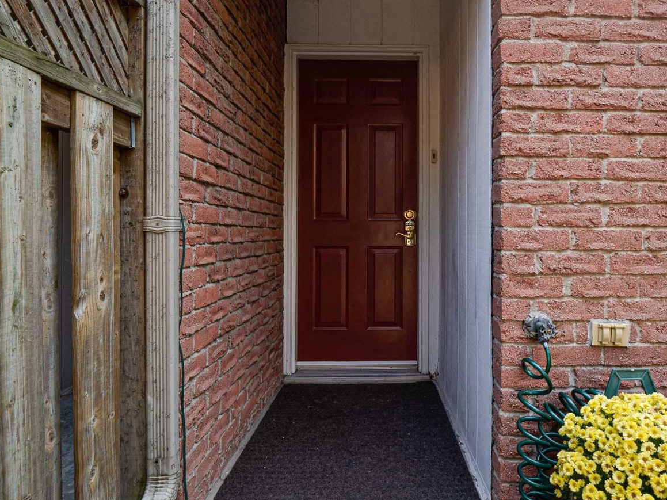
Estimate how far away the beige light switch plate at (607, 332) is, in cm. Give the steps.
Opposite edges: (589, 333), (630, 334)
Physical size ~ 13.5 cm
Size in the image = sqrt((630 - 589)**2 + (334 - 333)**2) = 41 px
Focal length ~ 430 px
Distance = focal length * physical size / size in the image = 430 * 13.5 / 41 = 141.6 cm
